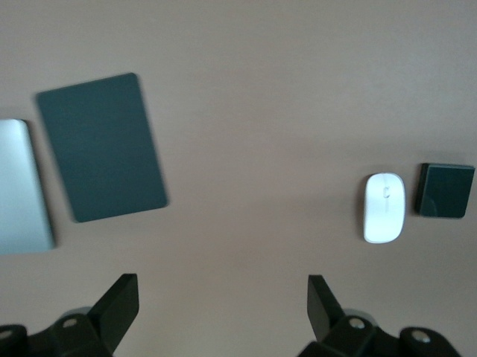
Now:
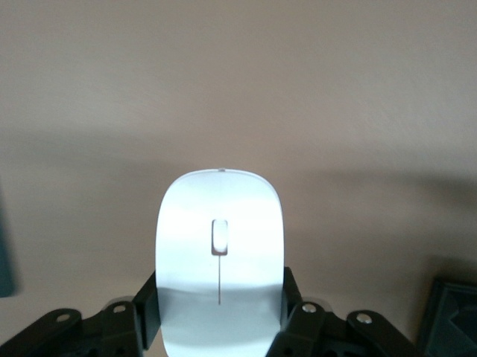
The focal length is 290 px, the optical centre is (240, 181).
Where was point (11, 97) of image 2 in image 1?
[163, 81]
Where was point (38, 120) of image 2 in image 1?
[180, 93]
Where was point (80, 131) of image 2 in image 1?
[206, 98]
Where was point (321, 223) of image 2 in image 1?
[353, 139]
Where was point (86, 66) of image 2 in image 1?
[208, 58]
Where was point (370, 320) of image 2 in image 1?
on the gripper
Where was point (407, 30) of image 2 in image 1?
[393, 20]
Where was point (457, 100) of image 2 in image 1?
[424, 58]
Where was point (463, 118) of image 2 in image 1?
[428, 68]
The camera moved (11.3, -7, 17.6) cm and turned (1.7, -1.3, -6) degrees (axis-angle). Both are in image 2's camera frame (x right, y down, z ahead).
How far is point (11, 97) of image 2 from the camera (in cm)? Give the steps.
Match in image 1: (163, 81)
Lens distortion: small
With the camera's turn undone = (163, 81) rotated by (-1.7, 1.3, 6) degrees = (181, 84)
Disparity in x = 181 - 11 = 170 px
Pixels from centre = 181 - 240 = -59 px
Depth = (focal length * move right - pixels from centre * move ahead) / disparity = (290 * 11.3 - (-59) * 17.6) / 170 = (3277 - (-1038.4)) / 170 = 4315.4 / 170 = 25.4 cm
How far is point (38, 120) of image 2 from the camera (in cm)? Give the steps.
Match in image 1: (180, 93)
Lens distortion: small
With the camera's turn undone = (180, 93) rotated by (-1.7, 1.3, 6) degrees = (196, 97)
Disparity in x = 196 - 38 = 158 px
Pixels from centre = 196 - 240 = -44 px
Depth = (focal length * move right - pixels from centre * move ahead) / disparity = (290 * 11.3 - (-44) * 17.6) / 158 = (3277 - (-774.4)) / 158 = 4051.4 / 158 = 25.6 cm
